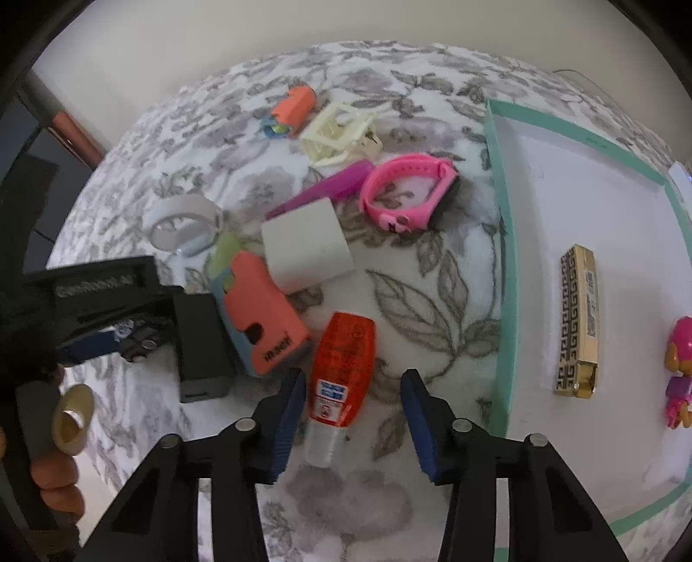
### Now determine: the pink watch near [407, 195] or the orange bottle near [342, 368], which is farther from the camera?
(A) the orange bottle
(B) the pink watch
B

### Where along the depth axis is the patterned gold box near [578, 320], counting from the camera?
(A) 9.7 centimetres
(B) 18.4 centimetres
A

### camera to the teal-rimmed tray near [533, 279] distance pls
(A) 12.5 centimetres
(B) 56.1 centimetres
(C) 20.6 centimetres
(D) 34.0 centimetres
A

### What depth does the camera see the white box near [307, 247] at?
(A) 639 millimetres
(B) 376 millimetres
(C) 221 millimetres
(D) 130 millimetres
D

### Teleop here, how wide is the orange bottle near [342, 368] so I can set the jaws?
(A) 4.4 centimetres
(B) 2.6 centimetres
B

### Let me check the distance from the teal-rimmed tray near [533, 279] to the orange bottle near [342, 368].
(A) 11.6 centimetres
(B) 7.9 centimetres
A

